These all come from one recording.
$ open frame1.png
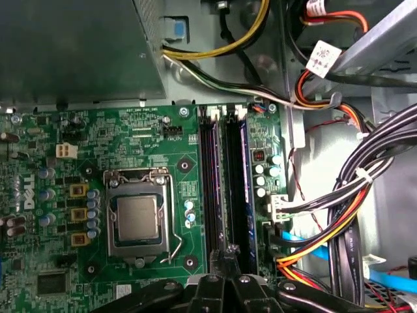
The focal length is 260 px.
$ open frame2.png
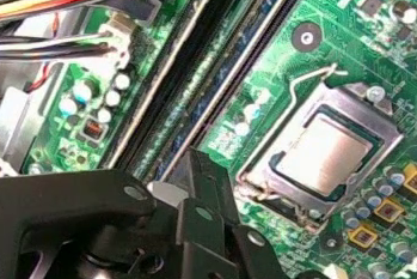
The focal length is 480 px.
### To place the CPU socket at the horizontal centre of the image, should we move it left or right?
Left.

